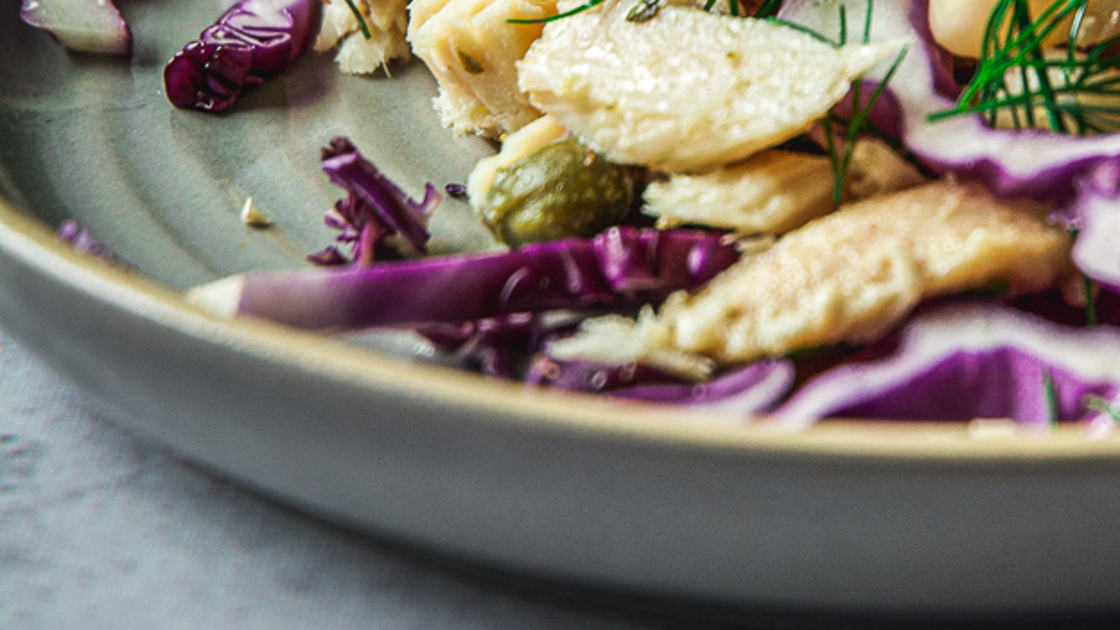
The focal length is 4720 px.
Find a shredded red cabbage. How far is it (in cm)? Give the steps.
Pixel: (478, 280)
Edge pixels: (198, 304), (735, 259)
Size in pixels = sqrt((735 - 198)**2 + (304 - 259)**2) = 539 px
True size ~ 4.7 cm
Depth = focal length * true size / size in pixels = 4720 * 4.7 / 539 = 41.2 cm
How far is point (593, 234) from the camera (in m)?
0.42
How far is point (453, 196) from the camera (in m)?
0.44
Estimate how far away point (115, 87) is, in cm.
45.5
